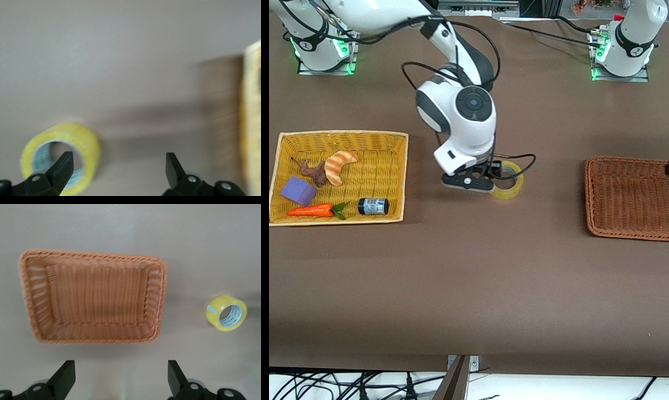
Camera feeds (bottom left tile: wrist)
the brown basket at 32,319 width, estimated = 23.9 cm.
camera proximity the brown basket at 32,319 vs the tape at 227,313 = The brown basket.
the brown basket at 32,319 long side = 34.5 cm.
